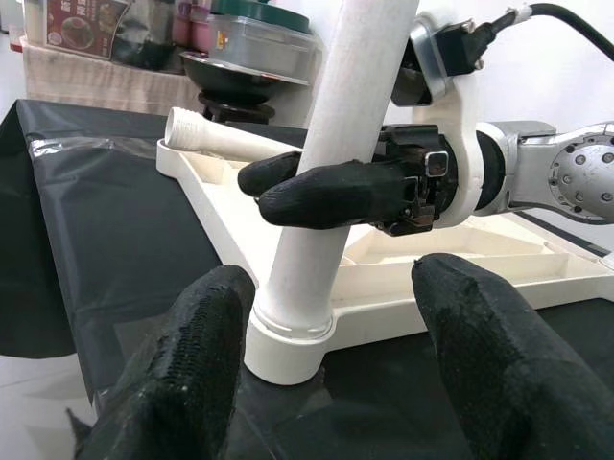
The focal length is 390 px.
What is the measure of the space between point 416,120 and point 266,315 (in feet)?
0.465

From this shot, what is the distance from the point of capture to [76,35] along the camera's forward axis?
116.4 centimetres

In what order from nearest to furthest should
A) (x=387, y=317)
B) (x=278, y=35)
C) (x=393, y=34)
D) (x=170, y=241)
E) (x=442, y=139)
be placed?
(x=393, y=34)
(x=442, y=139)
(x=387, y=317)
(x=170, y=241)
(x=278, y=35)

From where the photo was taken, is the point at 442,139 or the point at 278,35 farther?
the point at 278,35

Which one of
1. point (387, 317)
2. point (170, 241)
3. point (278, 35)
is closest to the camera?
point (387, 317)

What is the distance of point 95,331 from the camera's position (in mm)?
240

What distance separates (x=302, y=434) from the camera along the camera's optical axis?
8.20 inches

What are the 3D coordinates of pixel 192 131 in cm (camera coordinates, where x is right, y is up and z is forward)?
(-14.2, 11.6, 46.4)

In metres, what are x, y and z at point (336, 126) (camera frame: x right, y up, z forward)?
(0.012, 0.047, 0.180)

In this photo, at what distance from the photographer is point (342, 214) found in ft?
0.563

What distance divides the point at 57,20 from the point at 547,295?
1.395 meters

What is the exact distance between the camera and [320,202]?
0.164 meters

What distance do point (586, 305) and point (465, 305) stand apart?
1.506ft

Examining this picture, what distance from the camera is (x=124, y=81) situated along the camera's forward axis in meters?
1.256

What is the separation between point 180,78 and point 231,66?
31.5cm

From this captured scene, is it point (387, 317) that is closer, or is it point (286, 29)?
point (387, 317)

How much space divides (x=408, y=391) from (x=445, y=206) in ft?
0.407

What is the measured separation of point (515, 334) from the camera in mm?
64

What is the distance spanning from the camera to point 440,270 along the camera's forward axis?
8.9 cm

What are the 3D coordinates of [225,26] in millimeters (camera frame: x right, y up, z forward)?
(-253, 599, 1149)

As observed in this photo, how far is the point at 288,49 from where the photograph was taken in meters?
1.174

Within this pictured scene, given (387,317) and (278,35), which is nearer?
(387,317)

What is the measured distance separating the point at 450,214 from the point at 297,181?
0.342 ft
